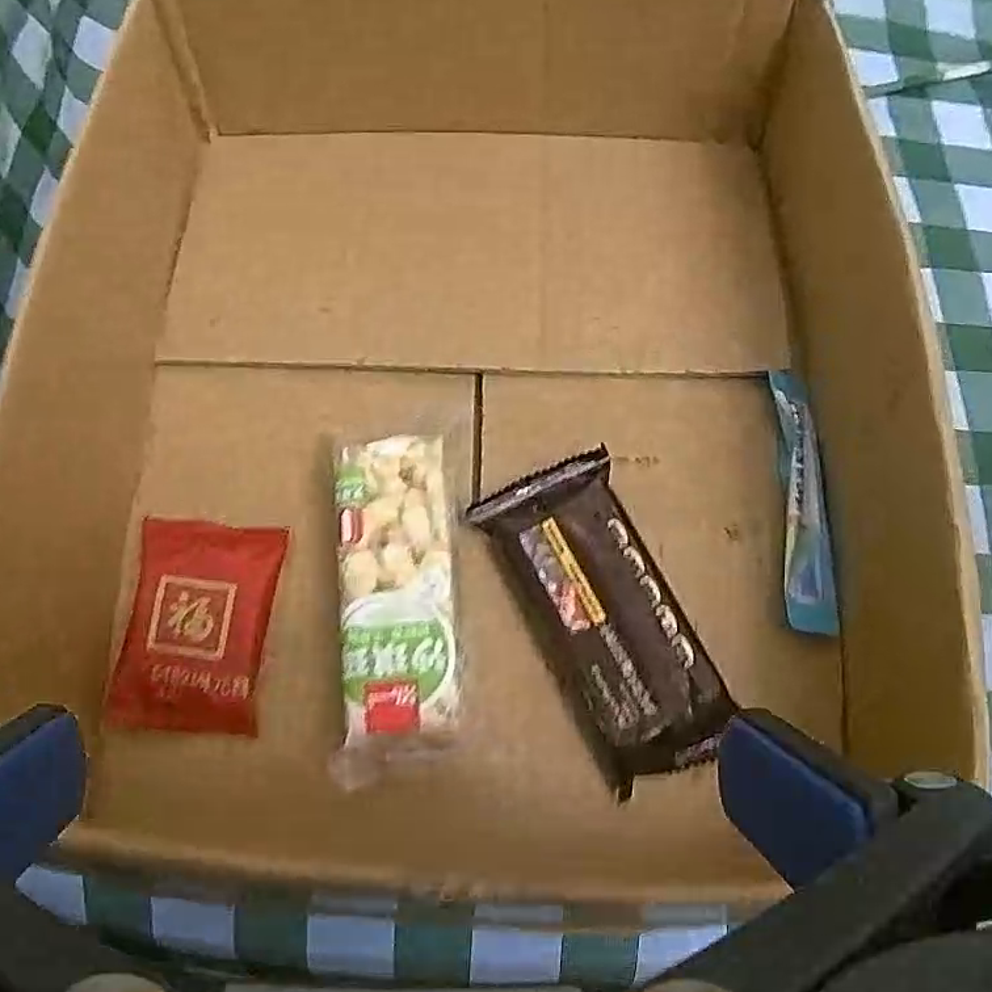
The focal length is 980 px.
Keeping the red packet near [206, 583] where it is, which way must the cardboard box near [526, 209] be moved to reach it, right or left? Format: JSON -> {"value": "left"}
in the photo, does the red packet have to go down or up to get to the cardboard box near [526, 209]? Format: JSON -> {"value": "up"}
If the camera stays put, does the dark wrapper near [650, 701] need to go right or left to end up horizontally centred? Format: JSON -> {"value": "left"}
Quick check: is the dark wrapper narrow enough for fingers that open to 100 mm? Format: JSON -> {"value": true}
